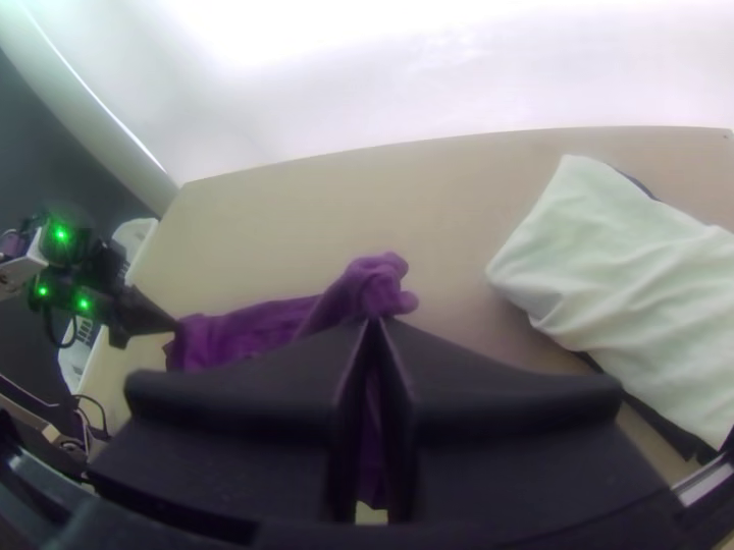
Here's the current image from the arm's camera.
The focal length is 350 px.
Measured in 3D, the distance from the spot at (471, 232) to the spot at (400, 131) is 34.2 cm.
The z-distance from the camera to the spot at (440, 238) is 40.4 cm.
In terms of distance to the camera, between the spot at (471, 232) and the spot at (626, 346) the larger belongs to the spot at (471, 232).
